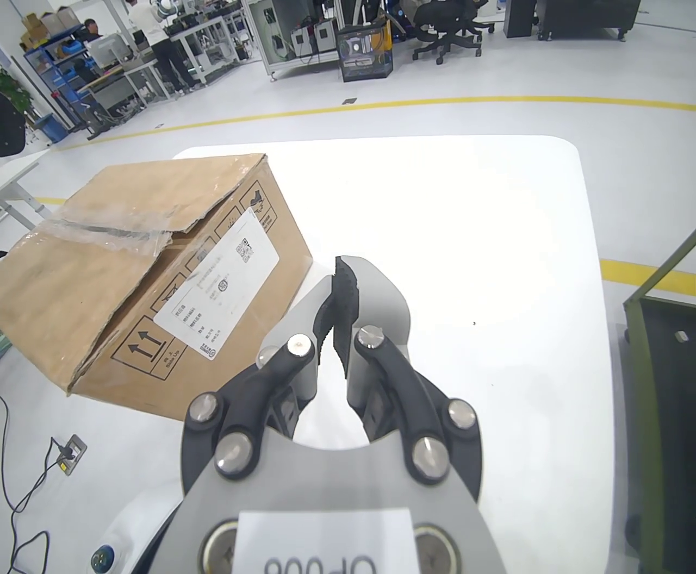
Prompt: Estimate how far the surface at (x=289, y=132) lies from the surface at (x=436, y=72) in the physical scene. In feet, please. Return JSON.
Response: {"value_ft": 5.0}

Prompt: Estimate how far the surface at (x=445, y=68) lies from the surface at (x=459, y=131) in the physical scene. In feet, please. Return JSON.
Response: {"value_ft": 4.3}

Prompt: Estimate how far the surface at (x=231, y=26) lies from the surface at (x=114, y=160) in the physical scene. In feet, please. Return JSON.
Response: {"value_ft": 11.3}

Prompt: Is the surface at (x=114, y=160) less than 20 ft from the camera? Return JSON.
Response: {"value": true}

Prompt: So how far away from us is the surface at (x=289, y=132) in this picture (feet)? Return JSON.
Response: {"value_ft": 7.2}

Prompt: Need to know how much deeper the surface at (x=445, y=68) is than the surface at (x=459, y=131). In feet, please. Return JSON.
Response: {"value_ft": 2.4}

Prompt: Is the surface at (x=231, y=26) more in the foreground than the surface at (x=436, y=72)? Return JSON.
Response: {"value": false}

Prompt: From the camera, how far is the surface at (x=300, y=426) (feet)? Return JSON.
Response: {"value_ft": 0.8}

